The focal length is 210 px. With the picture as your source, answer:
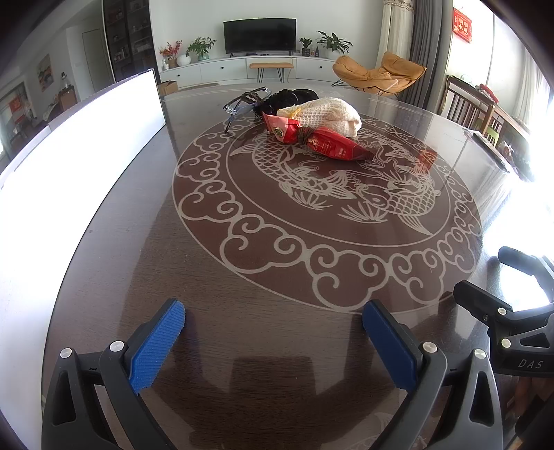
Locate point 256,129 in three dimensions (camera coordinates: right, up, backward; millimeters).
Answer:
(-19, 140, -243)

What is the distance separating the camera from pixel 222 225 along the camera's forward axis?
5.93 inches

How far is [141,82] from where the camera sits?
0.613 ft

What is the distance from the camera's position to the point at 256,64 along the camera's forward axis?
1836 millimetres

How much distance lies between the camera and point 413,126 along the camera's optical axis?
29.4cm

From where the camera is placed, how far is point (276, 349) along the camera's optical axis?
0.334 ft

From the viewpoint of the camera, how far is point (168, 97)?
15.99 inches

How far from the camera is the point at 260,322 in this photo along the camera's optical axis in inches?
4.36

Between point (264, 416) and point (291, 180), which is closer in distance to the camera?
point (264, 416)

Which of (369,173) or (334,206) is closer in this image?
(334,206)

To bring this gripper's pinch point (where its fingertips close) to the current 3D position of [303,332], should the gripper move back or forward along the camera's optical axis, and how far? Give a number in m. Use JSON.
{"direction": "back", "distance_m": 0.024}

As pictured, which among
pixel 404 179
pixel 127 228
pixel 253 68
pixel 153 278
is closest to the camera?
pixel 153 278

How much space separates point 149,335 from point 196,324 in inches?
1.51

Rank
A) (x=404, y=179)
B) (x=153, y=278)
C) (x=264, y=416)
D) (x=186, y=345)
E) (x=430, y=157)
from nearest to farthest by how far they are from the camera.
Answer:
(x=264, y=416) → (x=186, y=345) → (x=153, y=278) → (x=404, y=179) → (x=430, y=157)

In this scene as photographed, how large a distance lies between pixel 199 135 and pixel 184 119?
0.296ft

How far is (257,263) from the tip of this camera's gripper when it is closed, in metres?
0.022

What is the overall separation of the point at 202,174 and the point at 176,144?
91 millimetres

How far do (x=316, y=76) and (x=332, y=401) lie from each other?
290.2 cm

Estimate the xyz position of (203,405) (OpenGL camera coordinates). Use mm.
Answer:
(-36, -86, -82)

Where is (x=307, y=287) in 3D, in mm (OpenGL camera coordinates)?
(21, -28, -123)

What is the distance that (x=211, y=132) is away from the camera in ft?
0.797

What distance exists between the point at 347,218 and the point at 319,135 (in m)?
0.095

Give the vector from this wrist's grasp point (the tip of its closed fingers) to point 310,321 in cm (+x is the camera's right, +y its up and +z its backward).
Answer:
(2.1, -1.0, 2.0)

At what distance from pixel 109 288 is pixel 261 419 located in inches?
5.19

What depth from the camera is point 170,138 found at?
244mm

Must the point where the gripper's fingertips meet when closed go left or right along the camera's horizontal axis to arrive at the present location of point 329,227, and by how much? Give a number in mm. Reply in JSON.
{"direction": "right", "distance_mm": 42}
